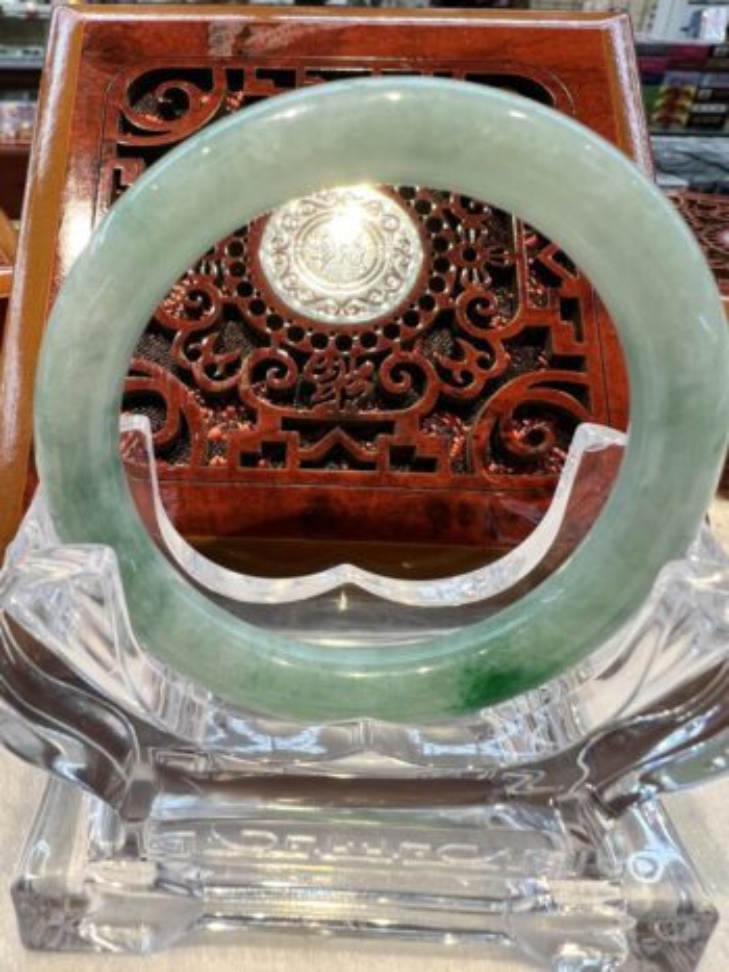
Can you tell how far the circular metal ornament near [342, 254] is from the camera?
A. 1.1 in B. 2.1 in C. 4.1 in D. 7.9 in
D.
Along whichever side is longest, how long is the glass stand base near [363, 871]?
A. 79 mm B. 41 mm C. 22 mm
A.
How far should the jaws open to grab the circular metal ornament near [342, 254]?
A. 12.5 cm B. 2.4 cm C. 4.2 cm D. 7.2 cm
B.
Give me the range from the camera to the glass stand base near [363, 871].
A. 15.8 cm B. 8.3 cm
A.
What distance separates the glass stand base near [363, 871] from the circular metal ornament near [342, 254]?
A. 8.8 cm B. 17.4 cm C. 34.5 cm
A.
